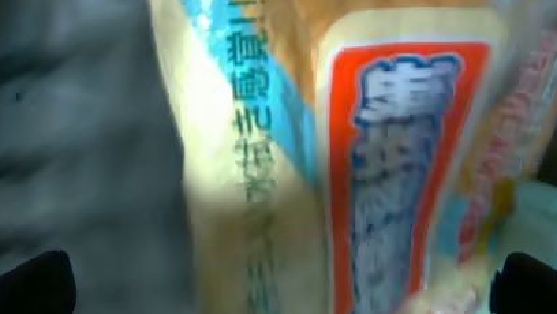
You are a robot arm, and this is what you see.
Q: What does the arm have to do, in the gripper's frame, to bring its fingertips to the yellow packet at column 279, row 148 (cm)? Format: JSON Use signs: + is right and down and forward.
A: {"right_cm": 0.1, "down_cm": -2.8, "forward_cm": 0.7}
